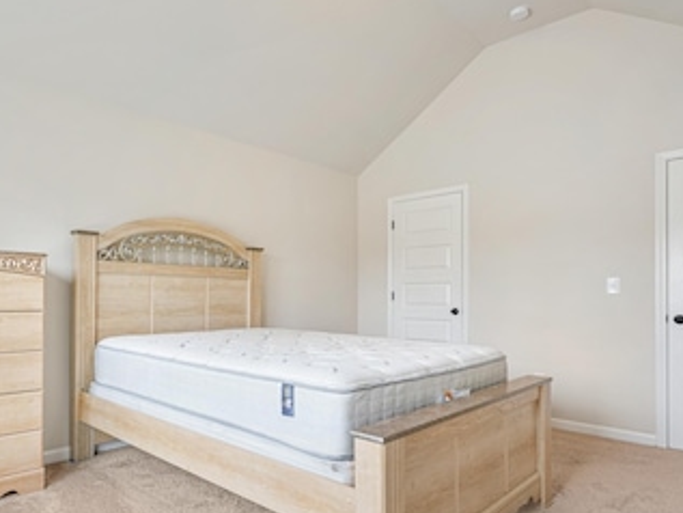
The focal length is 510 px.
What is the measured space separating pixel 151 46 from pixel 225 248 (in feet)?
4.68

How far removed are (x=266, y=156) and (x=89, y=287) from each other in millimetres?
1918

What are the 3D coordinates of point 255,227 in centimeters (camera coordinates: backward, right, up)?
(-410, -74, 22)

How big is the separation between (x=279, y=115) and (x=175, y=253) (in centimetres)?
131

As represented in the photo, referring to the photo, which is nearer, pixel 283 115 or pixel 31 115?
pixel 31 115

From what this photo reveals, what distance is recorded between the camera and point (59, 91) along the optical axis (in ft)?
9.31

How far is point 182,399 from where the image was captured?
2.11 meters

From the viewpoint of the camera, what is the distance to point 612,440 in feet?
12.3

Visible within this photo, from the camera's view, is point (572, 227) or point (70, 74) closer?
point (70, 74)

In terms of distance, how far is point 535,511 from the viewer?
7.89 ft

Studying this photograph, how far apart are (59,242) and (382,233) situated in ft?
9.68

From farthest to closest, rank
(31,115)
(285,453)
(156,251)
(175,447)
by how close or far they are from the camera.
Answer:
(156,251)
(31,115)
(175,447)
(285,453)

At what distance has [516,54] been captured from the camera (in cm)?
433

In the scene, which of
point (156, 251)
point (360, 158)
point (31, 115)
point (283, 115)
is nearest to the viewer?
point (31, 115)

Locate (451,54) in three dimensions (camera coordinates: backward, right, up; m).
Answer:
(-4.31, 0.78, 1.54)

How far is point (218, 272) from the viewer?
359 centimetres

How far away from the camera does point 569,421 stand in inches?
155

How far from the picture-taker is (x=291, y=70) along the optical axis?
357 centimetres

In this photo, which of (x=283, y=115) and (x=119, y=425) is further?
(x=283, y=115)

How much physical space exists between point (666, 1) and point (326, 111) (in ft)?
6.92

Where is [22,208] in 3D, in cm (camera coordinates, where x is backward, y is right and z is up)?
(-262, -179, 27)

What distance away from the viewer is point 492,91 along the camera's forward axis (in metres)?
4.42

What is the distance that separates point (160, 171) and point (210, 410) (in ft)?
6.55
